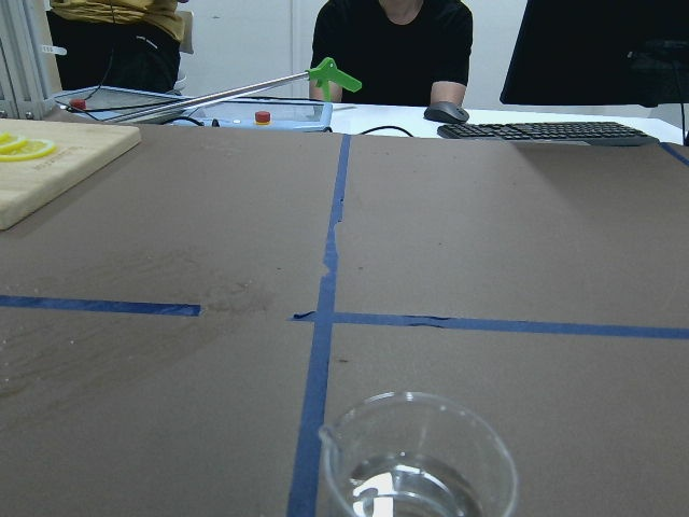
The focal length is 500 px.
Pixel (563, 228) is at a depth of 16.0 inches.
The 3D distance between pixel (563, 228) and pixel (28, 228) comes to 16.3 inches.
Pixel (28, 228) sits 14.3 inches from the camera.
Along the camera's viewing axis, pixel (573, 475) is 7.8 inches out.
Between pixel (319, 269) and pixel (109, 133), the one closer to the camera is pixel (319, 269).
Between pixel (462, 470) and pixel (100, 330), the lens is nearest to pixel (462, 470).
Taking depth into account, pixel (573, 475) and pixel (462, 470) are 1.7 inches apart.
